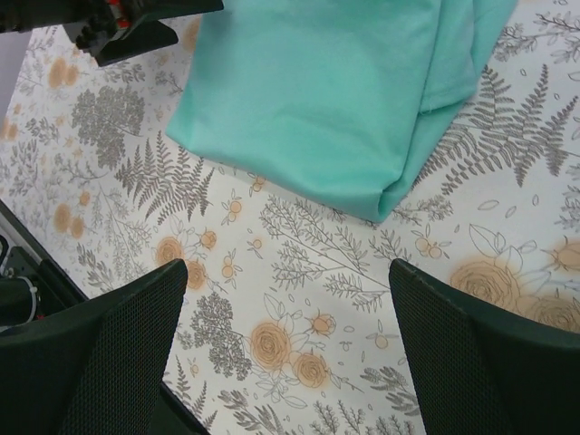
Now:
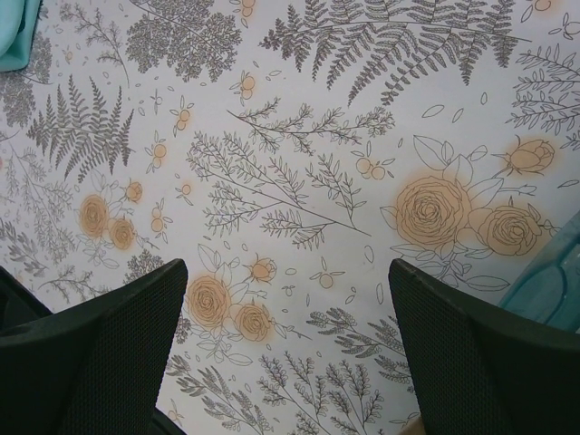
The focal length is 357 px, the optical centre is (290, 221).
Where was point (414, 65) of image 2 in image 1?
[473, 163]
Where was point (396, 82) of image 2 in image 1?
[456, 176]
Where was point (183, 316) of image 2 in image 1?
[245, 356]
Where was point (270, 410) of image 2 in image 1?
out of view
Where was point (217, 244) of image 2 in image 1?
[282, 296]
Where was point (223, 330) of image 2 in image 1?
[281, 373]
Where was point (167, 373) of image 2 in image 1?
[225, 406]
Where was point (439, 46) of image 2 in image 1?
[497, 150]
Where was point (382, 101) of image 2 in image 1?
[442, 190]
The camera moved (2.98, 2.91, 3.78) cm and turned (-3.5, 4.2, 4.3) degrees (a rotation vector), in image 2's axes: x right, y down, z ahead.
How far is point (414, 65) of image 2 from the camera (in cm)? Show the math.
Same point in image 1: (473, 163)
Lens distortion: small
Without the rotation = (473, 163) rotated by (3.5, -4.2, -4.3) degrees = (438, 130)
Shift in y = 130 - 65 = 65 px
Pixels from centre = 130 - 221 = -91 px
Depth = (focal length * move down - pixels from centre * move ahead) / shift = (357 * 2.91 - (-91) * 3.78) / 65 = (1038.87 - (-343.98)) / 65 = 1382.85 / 65 = 21.3 cm
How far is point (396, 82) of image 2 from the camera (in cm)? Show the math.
Same point in image 1: (456, 176)
Lens distortion: small
Without the rotation = (456, 176) rotated by (3.5, -4.2, -4.3) degrees = (422, 144)
Shift in y = 144 - 82 = 62 px
Pixels from centre = 144 - 221 = -77 px
Depth = (focal length * move down - pixels from centre * move ahead) / shift = (357 * 2.91 - (-77) * 3.78) / 62 = (1038.87 - (-291.06)) / 62 = 1329.93 / 62 = 21.5 cm
